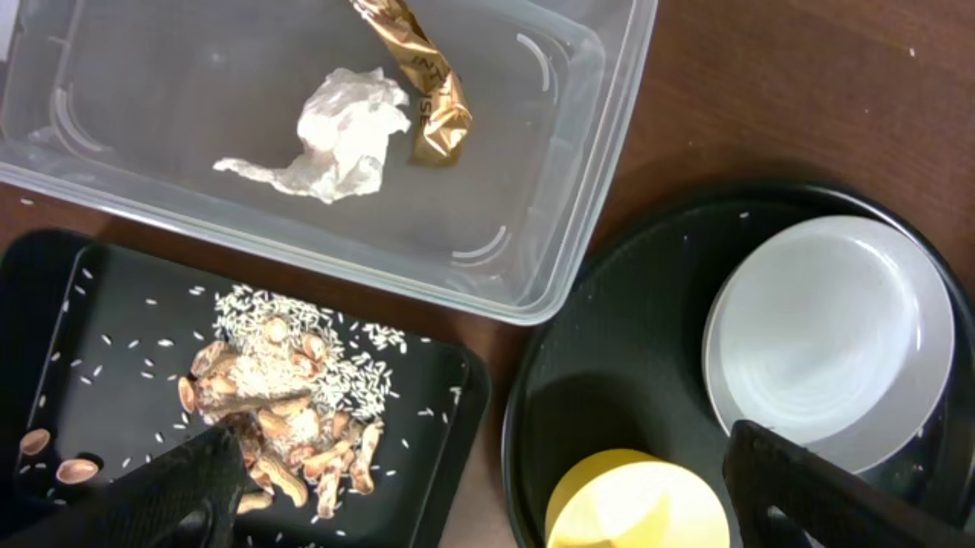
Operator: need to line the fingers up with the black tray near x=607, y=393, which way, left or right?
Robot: right
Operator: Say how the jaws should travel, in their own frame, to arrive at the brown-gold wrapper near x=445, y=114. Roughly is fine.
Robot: left by 25mm, then up by 30mm, then forward by 226mm
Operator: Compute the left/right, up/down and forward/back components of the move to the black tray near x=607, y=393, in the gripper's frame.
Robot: right by 83mm, then down by 155mm, then forward by 205mm
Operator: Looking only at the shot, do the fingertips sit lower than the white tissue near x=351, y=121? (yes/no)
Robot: yes
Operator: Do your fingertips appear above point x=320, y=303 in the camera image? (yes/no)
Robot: no
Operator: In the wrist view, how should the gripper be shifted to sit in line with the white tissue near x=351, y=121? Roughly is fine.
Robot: left by 73mm, then up by 31mm
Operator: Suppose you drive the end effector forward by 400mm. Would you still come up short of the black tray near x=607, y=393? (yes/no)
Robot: no
